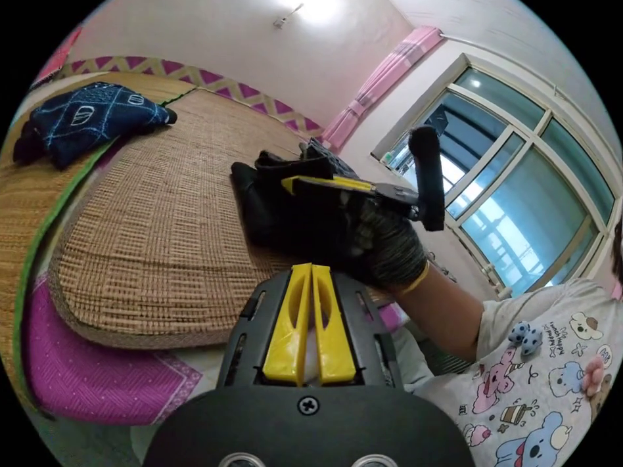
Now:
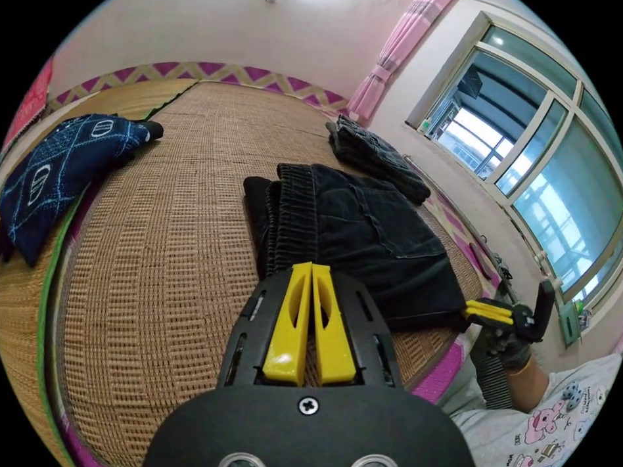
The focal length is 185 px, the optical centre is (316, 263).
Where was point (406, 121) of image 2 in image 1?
[371, 153]
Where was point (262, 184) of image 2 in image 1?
[247, 171]
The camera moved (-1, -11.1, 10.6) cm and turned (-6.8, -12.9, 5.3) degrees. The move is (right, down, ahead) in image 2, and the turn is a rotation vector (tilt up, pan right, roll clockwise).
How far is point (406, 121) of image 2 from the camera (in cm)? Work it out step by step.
Match in image 1: (371, 153)
Lens distortion: too large to triangulate
Estimated depth ≈ 113.6 cm
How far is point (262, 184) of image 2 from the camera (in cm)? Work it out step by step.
Match in image 1: (247, 171)
Lens distortion: too large to triangulate
Estimated depth ≈ 23.5 cm
